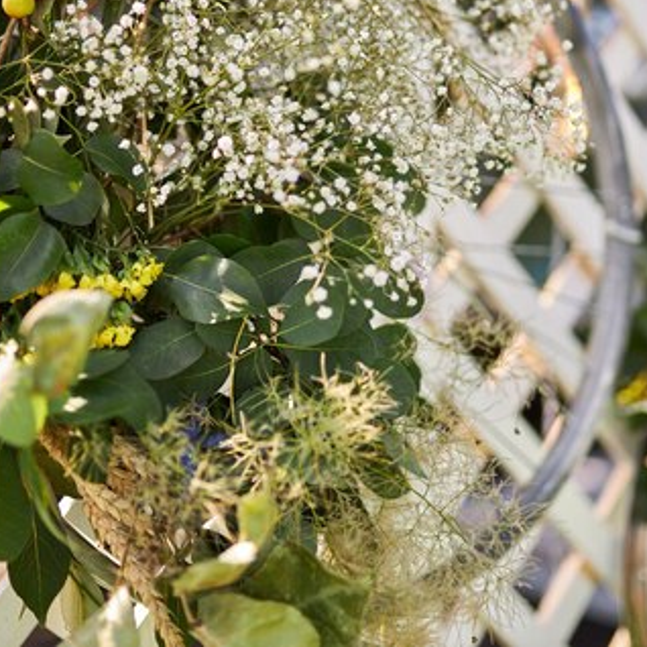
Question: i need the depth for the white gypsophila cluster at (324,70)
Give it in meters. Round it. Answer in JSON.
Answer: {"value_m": 1.04}

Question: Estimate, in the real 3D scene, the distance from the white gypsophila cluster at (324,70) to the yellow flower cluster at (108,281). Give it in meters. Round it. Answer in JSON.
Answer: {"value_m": 0.19}

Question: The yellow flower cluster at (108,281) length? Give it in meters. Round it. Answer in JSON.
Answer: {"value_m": 0.06}

